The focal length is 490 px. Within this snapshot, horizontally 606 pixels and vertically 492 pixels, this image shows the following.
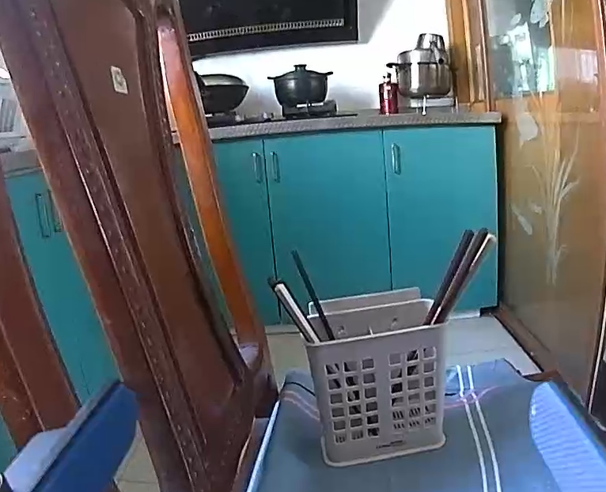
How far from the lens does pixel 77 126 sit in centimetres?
29.7

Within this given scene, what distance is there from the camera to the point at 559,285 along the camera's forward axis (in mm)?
1298

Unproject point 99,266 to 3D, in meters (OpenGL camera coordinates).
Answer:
(-0.139, -0.014, -0.312)

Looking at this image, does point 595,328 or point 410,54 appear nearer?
point 595,328

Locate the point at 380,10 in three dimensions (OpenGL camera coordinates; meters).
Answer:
(0.350, 1.108, -2.078)

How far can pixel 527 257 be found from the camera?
5.058 ft

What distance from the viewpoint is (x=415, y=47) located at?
82.94 inches

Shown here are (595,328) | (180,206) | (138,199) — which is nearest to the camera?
(138,199)

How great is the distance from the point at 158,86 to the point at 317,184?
1294mm

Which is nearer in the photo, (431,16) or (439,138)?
(439,138)

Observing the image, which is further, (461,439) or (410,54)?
(410,54)

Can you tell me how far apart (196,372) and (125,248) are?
0.435ft

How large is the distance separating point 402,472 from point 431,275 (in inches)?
54.92

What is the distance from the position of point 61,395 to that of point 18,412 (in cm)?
2.9

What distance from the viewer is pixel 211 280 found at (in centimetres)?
51.9

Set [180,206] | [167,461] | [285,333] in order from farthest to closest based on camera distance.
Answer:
[285,333]
[180,206]
[167,461]

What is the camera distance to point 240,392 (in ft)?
1.589

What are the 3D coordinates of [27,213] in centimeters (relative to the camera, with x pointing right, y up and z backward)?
(-61.2, 7.3, -95.3)

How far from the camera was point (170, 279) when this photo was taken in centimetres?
40.6

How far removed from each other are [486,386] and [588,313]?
29.55 inches

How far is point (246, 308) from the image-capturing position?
0.590 metres

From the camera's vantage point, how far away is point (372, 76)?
213.2 cm

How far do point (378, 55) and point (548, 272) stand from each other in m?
1.286
